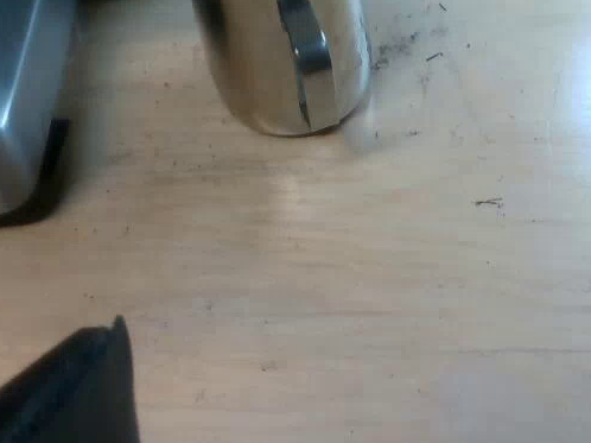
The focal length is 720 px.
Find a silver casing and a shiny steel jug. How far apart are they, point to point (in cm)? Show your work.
Silver casing: at (12, 61), depth ≈ 31.6 cm
Shiny steel jug: at (278, 25), depth ≈ 28.8 cm
Offset in the image plane ≈ 11.8 cm
Depth offset = 31.6 - 28.8 = 2.8 cm
Distance = √(offset in the image plane² + depth offset²) = √(11.8² + 2.8²) = 12.1 cm
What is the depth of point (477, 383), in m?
0.281
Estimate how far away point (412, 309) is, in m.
0.300
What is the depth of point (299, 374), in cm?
28.8
